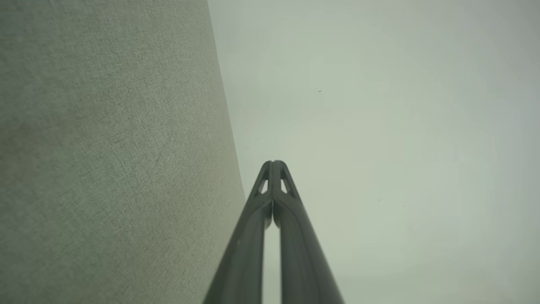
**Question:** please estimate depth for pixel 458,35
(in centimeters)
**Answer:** The depth is 49.2 cm.

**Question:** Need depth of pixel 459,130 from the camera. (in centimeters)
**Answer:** 58.7 cm, roughly.

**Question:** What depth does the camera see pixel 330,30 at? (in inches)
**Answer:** Estimated at 20.9 in.

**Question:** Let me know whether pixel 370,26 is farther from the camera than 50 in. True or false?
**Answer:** false

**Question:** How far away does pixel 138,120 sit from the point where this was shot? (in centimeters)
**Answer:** Somewhere near 18.1 cm.

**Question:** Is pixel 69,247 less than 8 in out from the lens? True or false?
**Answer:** true

